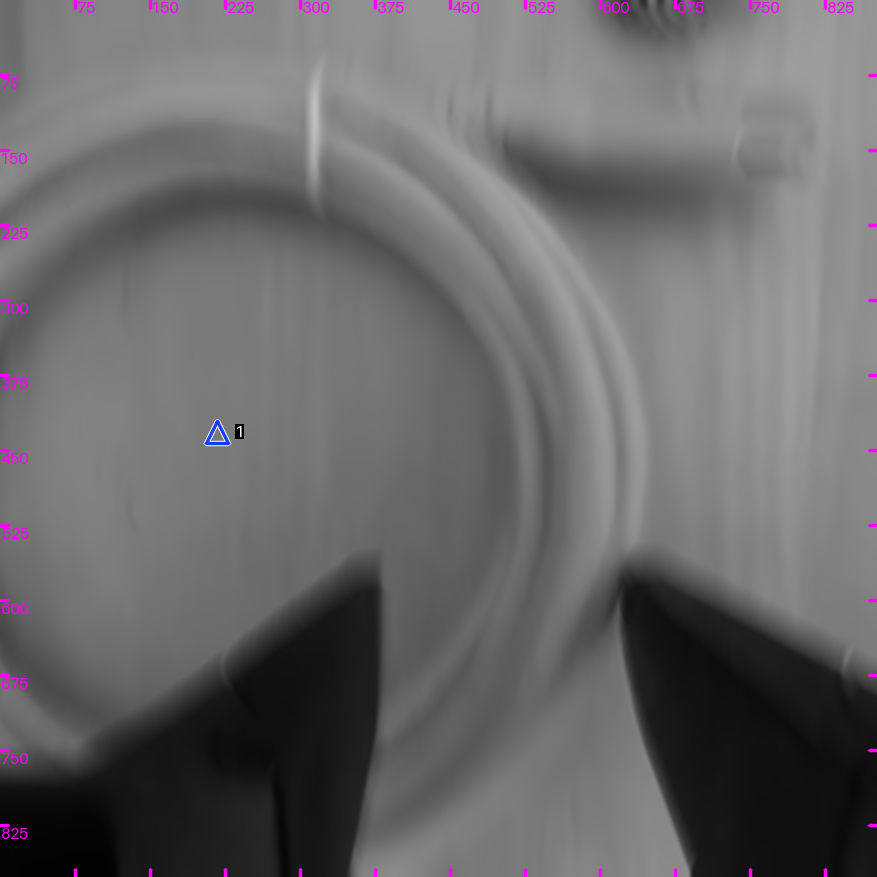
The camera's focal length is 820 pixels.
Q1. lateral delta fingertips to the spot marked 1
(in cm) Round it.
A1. Left 5 cm.

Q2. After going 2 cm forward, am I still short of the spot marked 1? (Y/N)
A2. Y.

